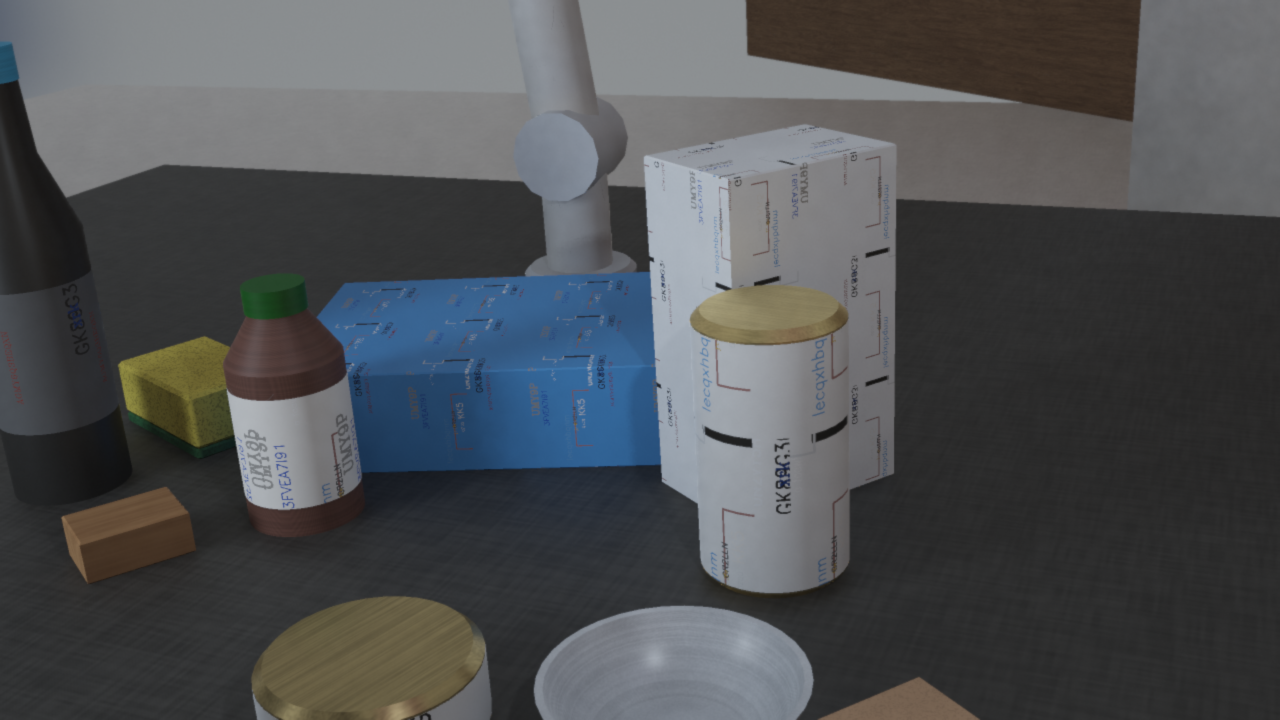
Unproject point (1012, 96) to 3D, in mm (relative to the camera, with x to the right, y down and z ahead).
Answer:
(1281, -906, 4840)

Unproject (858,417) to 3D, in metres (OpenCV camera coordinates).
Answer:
(0.106, 0.028, 0.683)

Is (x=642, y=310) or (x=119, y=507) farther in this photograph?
(x=642, y=310)

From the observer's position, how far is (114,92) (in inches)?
241.97

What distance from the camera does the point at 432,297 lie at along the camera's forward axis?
83.9 cm

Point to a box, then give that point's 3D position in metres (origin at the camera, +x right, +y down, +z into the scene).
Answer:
[500,372], at (-0.071, 0.006, 0.720)

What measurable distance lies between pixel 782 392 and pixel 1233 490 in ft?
0.836

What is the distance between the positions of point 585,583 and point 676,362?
0.118 metres

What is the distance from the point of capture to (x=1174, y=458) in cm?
70.7

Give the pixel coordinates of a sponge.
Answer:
[182,396]

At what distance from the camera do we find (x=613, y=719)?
520mm

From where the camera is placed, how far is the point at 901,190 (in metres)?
3.796

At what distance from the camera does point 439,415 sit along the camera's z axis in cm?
73.0

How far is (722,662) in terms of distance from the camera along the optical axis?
534 millimetres

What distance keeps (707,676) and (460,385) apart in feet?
0.811

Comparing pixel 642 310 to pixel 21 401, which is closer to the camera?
pixel 21 401

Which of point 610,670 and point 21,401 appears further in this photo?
point 21,401

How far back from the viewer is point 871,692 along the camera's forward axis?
534 millimetres

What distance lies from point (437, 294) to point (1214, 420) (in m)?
0.443
